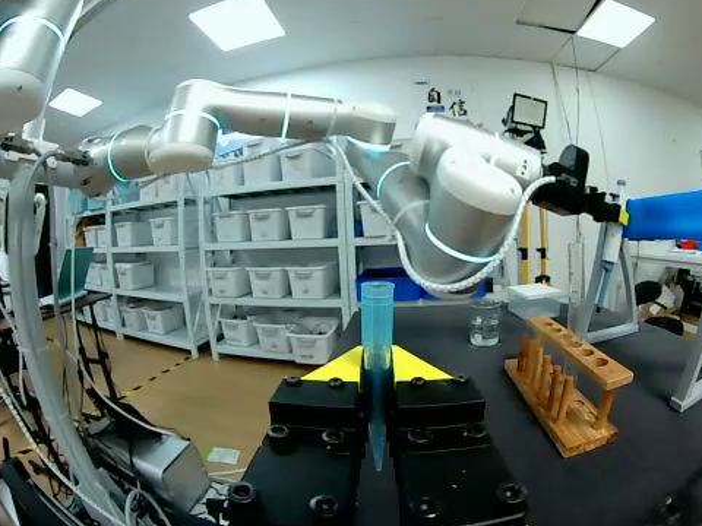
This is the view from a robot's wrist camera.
### How much further away from here is the spot at (x=242, y=142) than the spot at (x=164, y=392)?
1.0 metres

### How much further away from here is the spot at (x=164, y=254) than the spot at (x=398, y=73)?
0.5 metres

### Find the depth of the spot at (x=130, y=238).
2.4 metres

### Guess how far the spot at (x=323, y=84) is from the lens.
2.5 metres

### How far is the spot at (x=168, y=181) from me, looking through this camera?
2.3 metres

